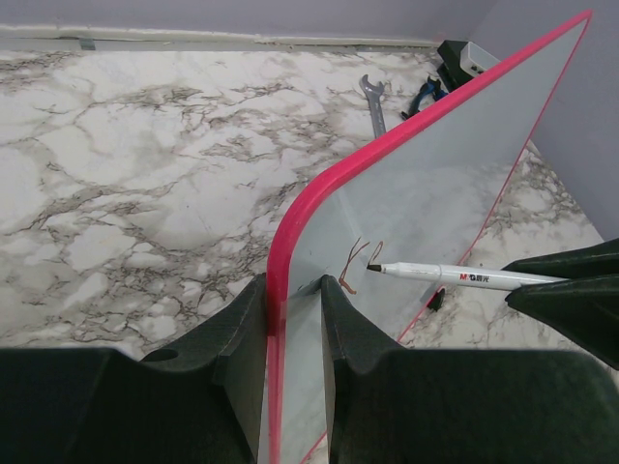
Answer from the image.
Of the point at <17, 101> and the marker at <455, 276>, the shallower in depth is the marker at <455, 276>.
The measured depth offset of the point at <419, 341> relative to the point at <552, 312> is 26 cm.
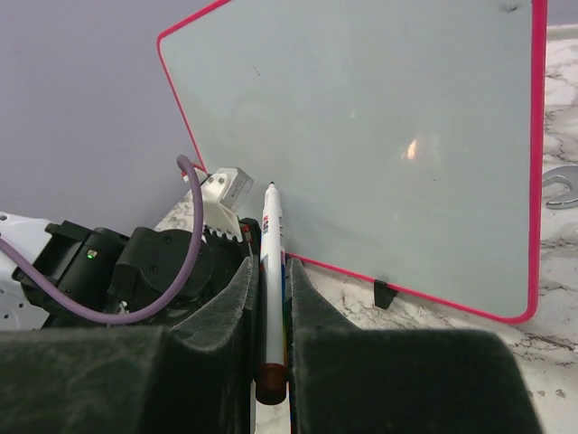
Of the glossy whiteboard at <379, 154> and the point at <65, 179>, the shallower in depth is the glossy whiteboard at <379, 154>.
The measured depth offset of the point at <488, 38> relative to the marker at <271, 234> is 5 cm.
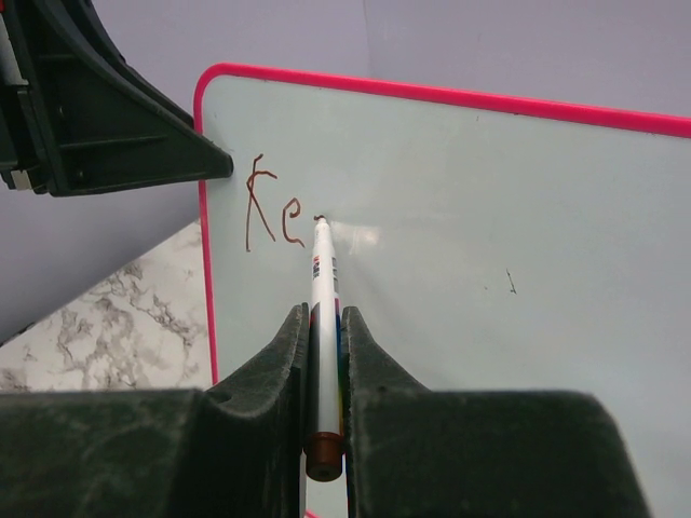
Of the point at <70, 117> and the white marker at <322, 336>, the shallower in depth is the white marker at <322, 336>.
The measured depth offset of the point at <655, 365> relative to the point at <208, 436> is 12 cm.
